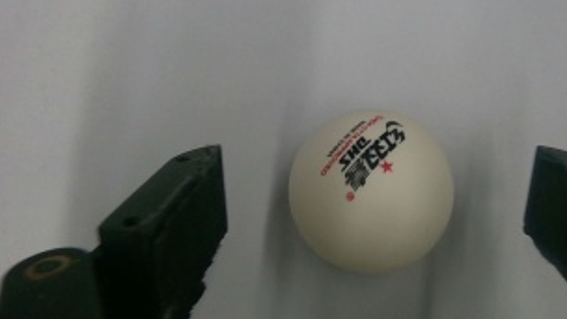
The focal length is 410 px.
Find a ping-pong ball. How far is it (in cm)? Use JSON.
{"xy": [370, 176], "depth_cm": 8.4}
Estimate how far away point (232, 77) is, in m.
0.131
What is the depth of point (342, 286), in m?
0.123
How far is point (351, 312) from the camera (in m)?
0.122
